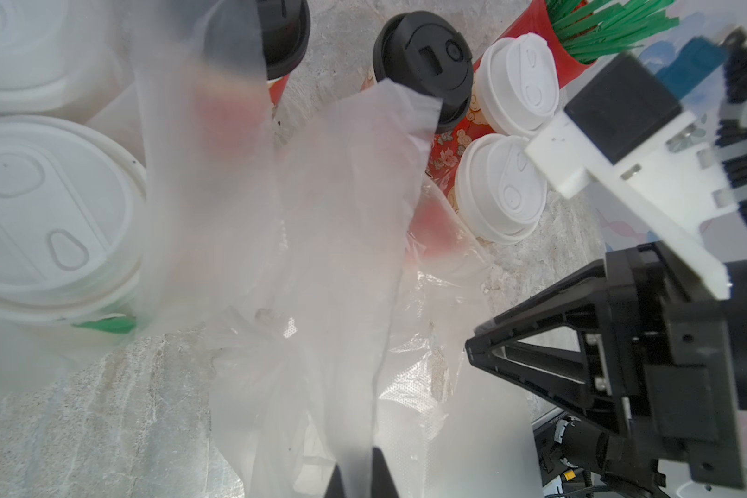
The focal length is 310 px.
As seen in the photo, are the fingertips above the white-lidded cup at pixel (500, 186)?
No.
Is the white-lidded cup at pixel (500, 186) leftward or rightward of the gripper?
I'd say right.
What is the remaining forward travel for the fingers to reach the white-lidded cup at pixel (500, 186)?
Around 188 mm forward.
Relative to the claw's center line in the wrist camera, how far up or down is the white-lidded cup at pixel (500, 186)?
Around 41 mm up, I think.
